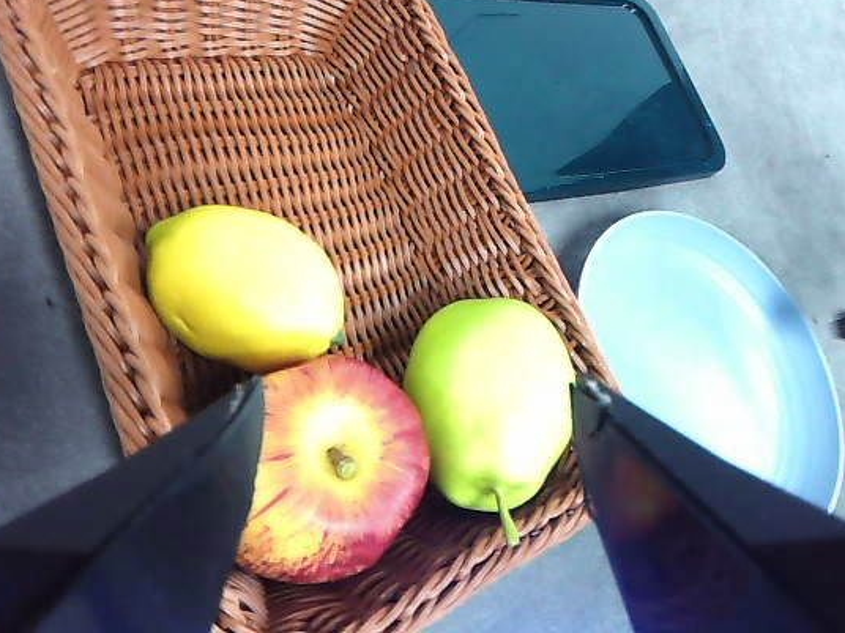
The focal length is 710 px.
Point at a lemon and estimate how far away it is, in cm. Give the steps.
Pixel: (246, 287)
Opposite edges: (147, 288), (342, 288)
Size in the image = 342 − 147 = 195 px
True size ≈ 7.0 cm
Depth = focal length × true size / size in the image = 710 × 7.0 / 195 = 25.5 cm
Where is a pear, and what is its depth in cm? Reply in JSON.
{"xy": [495, 394], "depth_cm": 25.7}
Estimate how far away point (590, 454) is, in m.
0.101
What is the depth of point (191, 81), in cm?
34.1
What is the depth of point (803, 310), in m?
0.511
